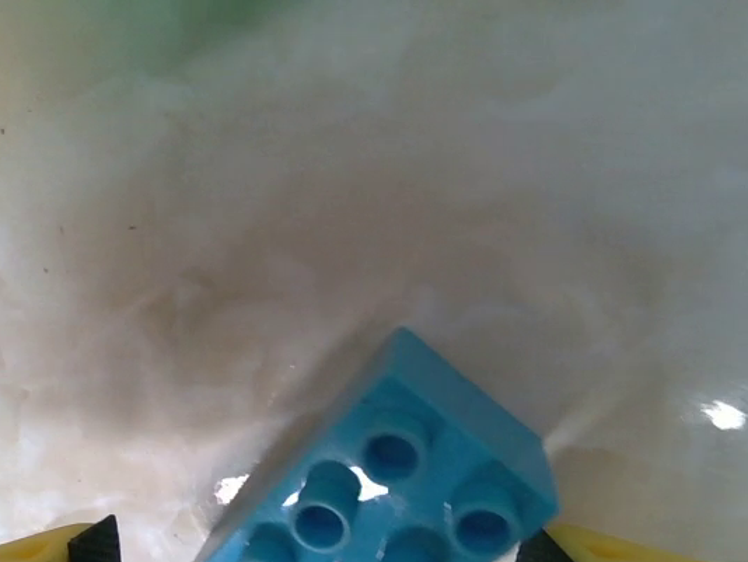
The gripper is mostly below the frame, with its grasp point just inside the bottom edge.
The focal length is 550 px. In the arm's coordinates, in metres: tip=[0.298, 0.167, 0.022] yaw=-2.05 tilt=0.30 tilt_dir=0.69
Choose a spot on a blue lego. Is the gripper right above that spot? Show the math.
Blue lego: pixel (376, 526)
Going straight down, the gripper lands at: (316, 550)
Offset right in the picture ≈ 0.011 m
Offset up in the picture ≈ 0.011 m
Picture right, in the arm's axes = (cos(yaw), sin(yaw)) = (cos(-2.05), sin(-2.05)) = (-0.461, -0.887)
Picture up, in the arm's axes = (-sin(yaw), cos(yaw)) = (0.887, -0.461)
Move = offset right · picture right + offset up · picture up = 0.011 · (-0.461, -0.887) + 0.011 · (0.887, -0.461) = (0.005, -0.015) m
New position = tip + move = (0.298, 0.167) + (0.005, -0.015) = (0.303, 0.152) m
Length of the move = √(0.005² + (-0.015)²) = 0.016 m
Lined up (within 0.02 m)? 0.016 < 0.02, so yes
